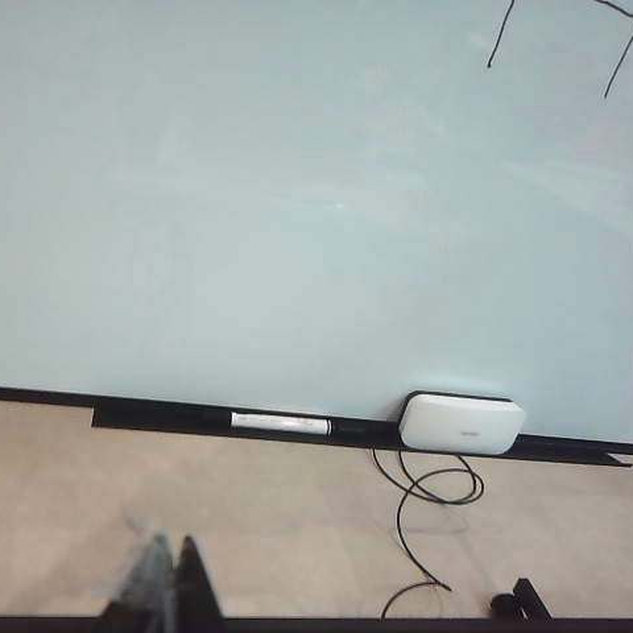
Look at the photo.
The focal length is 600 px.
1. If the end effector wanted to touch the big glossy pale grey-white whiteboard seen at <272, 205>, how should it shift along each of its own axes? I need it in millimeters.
Right: 43 millimeters, down: 86 millimeters and forward: 436 millimeters.
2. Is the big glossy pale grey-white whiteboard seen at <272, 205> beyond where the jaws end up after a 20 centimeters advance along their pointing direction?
Yes.
